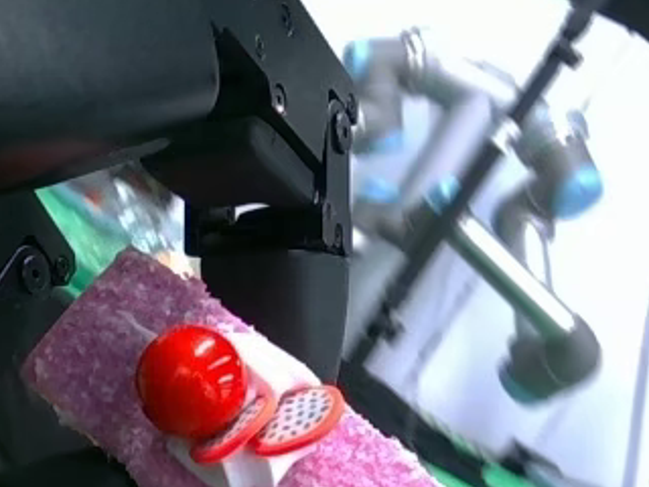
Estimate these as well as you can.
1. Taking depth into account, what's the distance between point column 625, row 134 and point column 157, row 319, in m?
2.02 m
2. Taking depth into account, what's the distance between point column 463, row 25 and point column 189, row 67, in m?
2.08 m
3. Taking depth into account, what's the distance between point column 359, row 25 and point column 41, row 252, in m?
2.05 m
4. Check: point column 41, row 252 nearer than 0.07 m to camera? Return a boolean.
False
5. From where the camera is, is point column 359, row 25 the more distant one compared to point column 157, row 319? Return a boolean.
True
